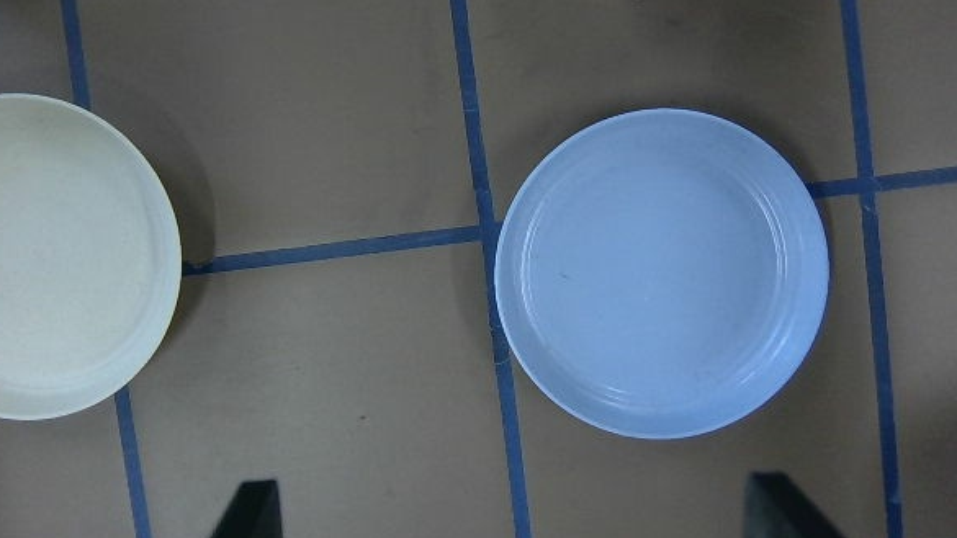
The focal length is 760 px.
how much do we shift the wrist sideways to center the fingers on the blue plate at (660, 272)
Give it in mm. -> 118 mm to the right.
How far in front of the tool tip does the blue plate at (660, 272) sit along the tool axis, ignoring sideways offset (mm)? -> 318 mm.
